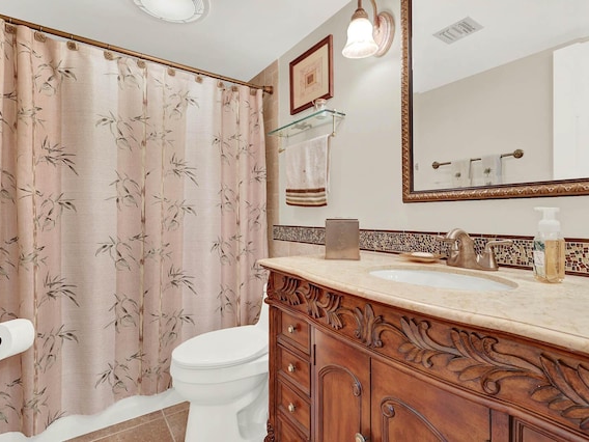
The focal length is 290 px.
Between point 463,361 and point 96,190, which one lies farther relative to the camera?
point 96,190

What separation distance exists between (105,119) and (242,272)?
1.23 meters

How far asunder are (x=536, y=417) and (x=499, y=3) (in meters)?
1.23

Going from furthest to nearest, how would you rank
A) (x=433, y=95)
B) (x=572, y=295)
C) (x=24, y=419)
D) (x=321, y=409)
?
(x=24, y=419) → (x=433, y=95) → (x=321, y=409) → (x=572, y=295)

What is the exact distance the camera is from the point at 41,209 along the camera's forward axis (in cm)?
146

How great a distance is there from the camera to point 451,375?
545 millimetres

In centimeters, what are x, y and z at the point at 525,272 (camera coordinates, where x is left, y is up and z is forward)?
(-72, -16, 91)

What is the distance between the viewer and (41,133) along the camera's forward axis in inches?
57.7

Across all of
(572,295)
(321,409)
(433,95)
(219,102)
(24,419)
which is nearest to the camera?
(572,295)

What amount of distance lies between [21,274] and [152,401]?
1.02 m

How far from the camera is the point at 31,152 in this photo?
142 centimetres

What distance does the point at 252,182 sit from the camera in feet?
6.92

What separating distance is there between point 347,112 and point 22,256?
178 cm

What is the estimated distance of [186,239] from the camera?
6.10ft

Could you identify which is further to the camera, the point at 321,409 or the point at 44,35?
the point at 44,35

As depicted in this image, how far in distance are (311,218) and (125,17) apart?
1563 mm

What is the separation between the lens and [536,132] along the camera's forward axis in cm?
91

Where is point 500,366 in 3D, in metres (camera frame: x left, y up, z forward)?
(-0.34, -0.24, 0.48)

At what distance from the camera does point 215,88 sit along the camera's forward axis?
6.47 ft

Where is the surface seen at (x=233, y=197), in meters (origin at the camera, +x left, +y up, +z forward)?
(0.42, 0.16, 2.02)

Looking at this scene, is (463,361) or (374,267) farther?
(374,267)

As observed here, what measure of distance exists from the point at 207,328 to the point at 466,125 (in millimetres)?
1808

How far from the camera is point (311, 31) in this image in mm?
1785
